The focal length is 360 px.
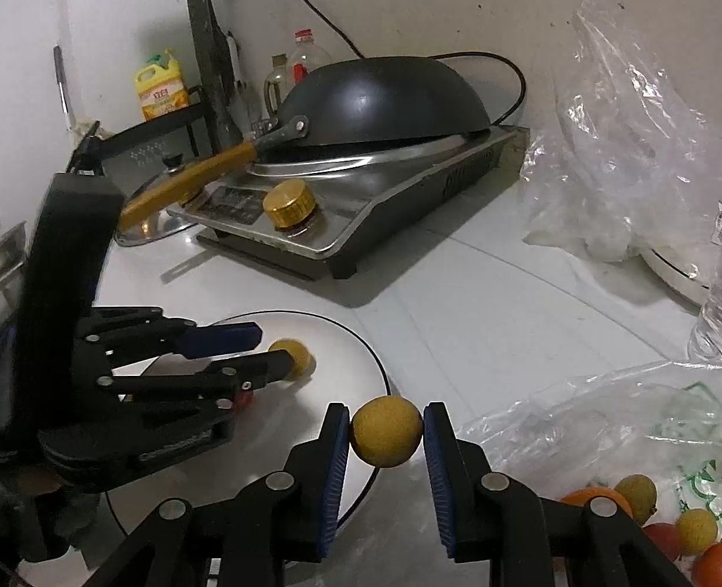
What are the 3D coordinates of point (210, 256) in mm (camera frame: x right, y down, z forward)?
(-187, -48, 421)

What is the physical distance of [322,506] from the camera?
0.231 feet

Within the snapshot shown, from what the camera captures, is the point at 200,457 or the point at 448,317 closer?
the point at 200,457

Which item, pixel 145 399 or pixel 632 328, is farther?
pixel 632 328

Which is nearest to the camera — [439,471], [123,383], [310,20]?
[439,471]

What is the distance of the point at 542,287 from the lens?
27.6cm

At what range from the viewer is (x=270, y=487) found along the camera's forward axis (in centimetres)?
7.3

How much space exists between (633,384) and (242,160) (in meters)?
0.410

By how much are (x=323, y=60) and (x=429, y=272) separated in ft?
1.704

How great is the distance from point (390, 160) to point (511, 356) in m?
0.218

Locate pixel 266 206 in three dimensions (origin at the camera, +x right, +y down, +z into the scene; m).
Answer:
(-0.073, -0.067, 0.264)

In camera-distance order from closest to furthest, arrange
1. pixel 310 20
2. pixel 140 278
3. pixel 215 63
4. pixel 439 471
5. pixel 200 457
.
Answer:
pixel 439 471
pixel 200 457
pixel 140 278
pixel 310 20
pixel 215 63

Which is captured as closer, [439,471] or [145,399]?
[439,471]

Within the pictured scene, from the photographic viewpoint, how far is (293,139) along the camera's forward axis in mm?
389

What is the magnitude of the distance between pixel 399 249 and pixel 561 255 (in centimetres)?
16.2

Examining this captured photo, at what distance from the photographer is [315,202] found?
11.28 inches

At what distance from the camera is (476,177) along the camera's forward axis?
46.8 cm

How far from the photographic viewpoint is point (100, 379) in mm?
121

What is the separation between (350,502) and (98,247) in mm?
132

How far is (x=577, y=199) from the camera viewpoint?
0.271 m

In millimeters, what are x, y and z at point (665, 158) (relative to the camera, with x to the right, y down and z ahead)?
(192, -92, 157)

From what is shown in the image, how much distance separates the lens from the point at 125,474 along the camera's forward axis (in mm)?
98

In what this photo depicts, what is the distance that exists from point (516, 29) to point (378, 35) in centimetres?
27.5
